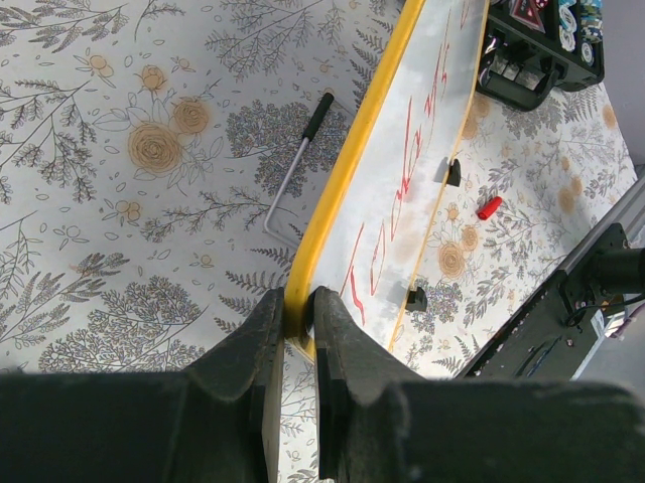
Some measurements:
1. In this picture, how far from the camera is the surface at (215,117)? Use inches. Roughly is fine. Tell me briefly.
The surface at (215,117) has a depth from the camera of 14 in.
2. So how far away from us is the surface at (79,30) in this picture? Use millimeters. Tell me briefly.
Seen from the camera, the surface at (79,30) lies at a depth of 305 mm.
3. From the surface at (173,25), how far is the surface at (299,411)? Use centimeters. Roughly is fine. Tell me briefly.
The distance of the surface at (173,25) from the surface at (299,411) is about 33 cm.
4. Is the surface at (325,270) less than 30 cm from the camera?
yep
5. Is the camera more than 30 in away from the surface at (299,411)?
nope
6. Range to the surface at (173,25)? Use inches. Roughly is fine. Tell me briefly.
The surface at (173,25) lies at roughly 14 in from the camera.
